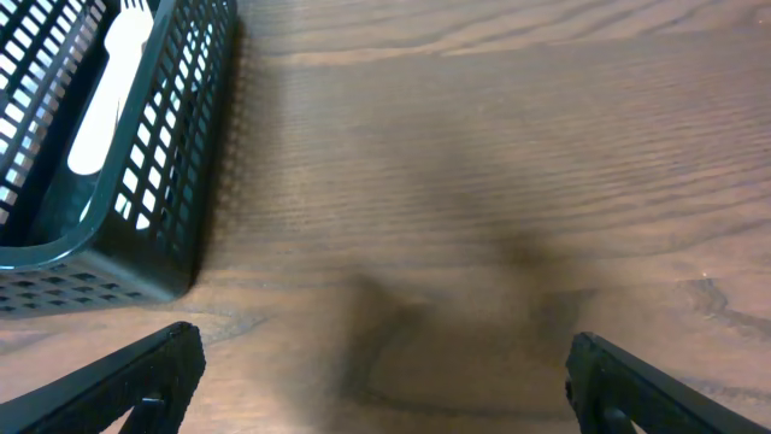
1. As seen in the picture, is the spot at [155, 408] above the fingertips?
No.
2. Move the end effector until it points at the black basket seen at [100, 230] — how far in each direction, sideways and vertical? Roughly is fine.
Shift 10 centimeters left and 1 centimeter up.
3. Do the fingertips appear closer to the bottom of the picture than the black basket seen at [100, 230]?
Yes.
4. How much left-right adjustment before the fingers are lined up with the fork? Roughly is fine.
Just about 20 centimeters left.
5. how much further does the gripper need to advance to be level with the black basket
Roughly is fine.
Approximately 5 centimeters.
